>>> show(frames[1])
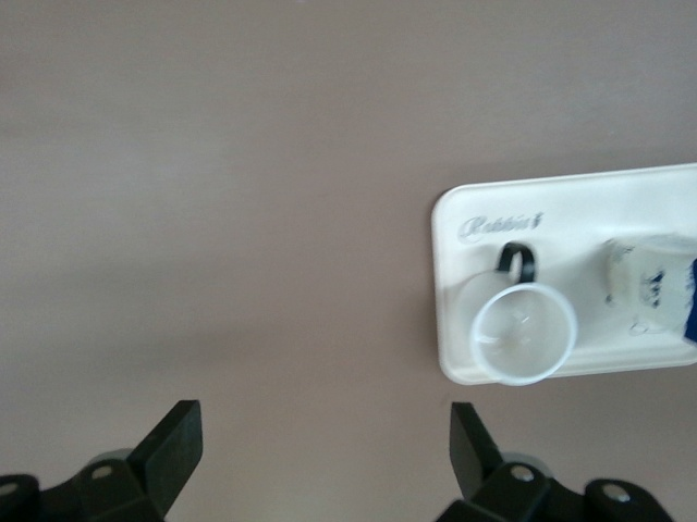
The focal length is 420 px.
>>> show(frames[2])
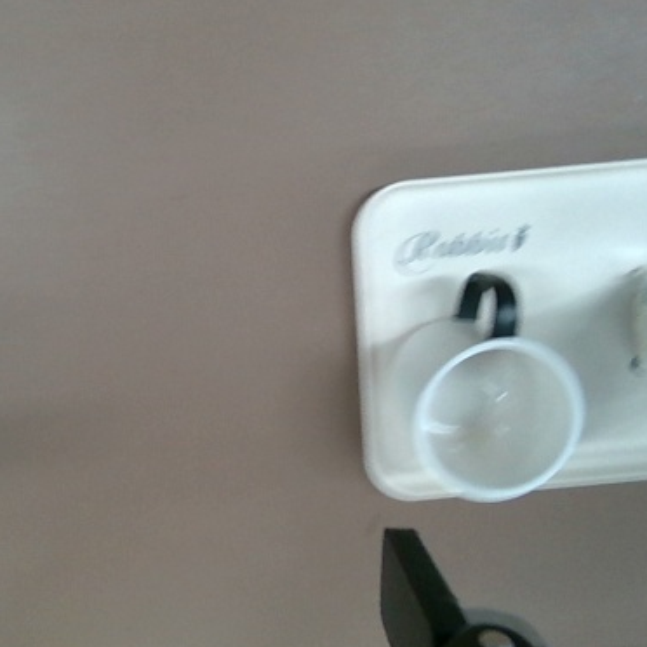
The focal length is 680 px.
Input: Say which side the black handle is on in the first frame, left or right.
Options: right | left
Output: right
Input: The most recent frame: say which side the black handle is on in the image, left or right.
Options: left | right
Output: right
